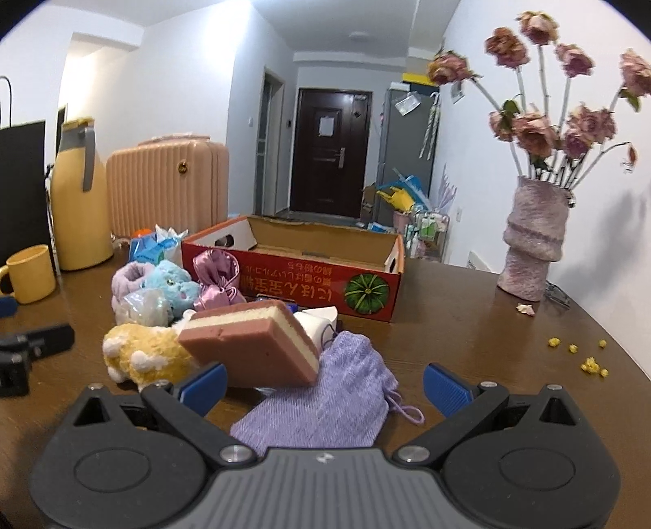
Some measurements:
pink cake-shaped sponge in view: yes
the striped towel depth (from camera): striped towel not found
red box pixel: x=293, y=280
the lilac knitted pouch z distance from camera: 207 mm
